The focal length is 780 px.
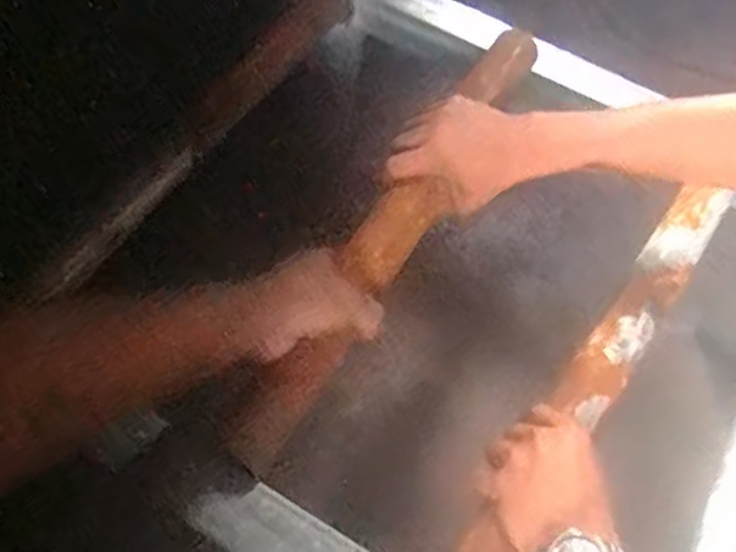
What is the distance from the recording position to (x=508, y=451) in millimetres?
572

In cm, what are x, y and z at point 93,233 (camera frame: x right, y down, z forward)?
(-22.9, -3.6, 64.9)

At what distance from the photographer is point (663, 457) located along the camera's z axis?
3.110 ft

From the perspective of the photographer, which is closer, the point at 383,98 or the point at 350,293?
the point at 350,293

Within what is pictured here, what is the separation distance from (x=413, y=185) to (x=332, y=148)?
15.93 inches

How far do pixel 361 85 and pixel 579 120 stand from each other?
40.6 cm

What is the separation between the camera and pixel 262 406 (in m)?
0.561

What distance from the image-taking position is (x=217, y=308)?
48.7 centimetres

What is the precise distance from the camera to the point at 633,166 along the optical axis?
639mm

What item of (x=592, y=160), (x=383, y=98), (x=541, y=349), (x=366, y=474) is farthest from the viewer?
(x=383, y=98)

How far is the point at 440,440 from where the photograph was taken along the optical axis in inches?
34.28

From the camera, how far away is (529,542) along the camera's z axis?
0.533 m

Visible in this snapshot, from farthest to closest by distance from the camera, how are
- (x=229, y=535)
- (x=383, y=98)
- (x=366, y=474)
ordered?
(x=383, y=98) → (x=366, y=474) → (x=229, y=535)

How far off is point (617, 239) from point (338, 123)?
1.278 ft

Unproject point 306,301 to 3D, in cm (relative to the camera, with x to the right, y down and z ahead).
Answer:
(-4.3, 1.8, 54.4)

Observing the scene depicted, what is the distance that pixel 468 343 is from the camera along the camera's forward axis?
0.928 m

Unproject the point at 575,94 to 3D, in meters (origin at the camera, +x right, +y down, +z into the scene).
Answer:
(0.210, -0.184, 0.790)

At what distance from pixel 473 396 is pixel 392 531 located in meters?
0.178

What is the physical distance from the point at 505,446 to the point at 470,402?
315 mm

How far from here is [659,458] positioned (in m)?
0.950

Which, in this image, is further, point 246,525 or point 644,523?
point 644,523

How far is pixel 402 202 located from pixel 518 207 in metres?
0.418

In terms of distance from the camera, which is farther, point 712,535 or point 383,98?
point 383,98
